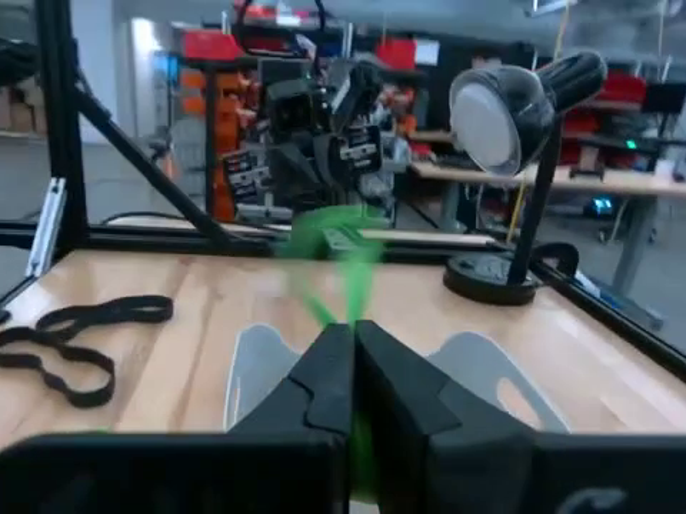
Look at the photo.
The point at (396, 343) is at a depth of 0.091 m.
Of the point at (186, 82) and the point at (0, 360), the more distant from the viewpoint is the point at (186, 82).
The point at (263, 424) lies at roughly 0.060 m from the camera.
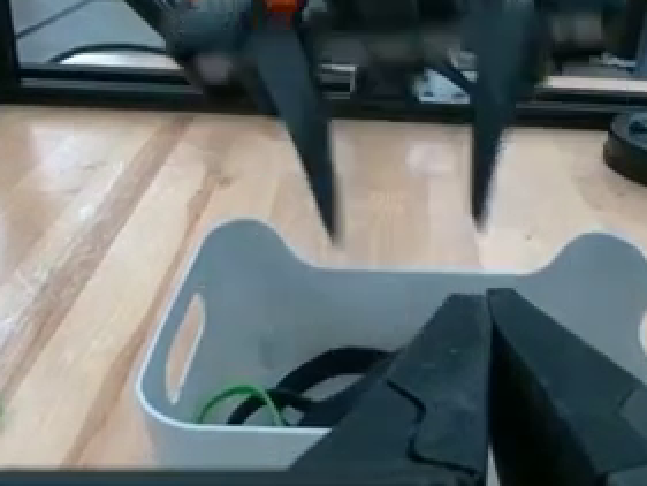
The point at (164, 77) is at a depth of 0.740 m.
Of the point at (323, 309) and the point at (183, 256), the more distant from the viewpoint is the point at (183, 256).
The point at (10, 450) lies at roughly 0.336 m from the camera.
